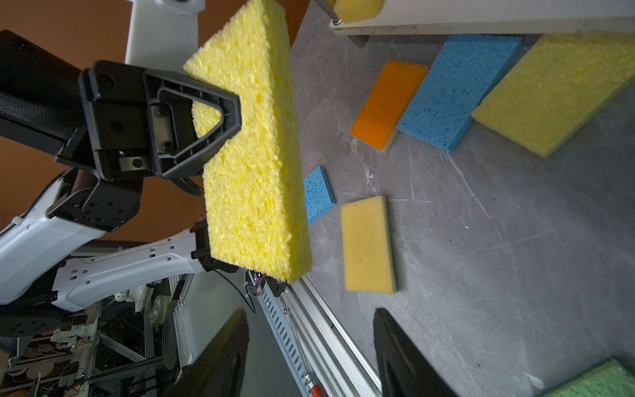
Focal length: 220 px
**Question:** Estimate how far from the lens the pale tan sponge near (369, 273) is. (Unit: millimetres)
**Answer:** Maybe 290 millimetres.

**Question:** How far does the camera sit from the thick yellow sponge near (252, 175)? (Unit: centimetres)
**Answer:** About 11.6 centimetres.

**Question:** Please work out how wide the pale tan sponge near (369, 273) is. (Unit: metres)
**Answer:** Around 0.068 metres, I'd say.

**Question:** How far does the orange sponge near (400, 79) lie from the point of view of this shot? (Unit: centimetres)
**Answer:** Its depth is about 31.0 centimetres.

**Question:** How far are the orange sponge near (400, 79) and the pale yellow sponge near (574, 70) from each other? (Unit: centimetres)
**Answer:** Straight line: 16.4 centimetres.

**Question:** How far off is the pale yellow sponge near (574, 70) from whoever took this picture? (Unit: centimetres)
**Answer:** The depth is 19.5 centimetres.

